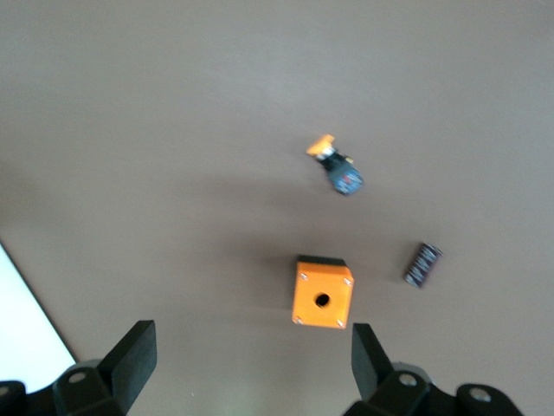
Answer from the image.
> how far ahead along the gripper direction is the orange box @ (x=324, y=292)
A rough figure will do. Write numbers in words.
Twenty-eight centimetres.
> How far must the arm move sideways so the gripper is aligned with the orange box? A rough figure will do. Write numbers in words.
Seven centimetres right.
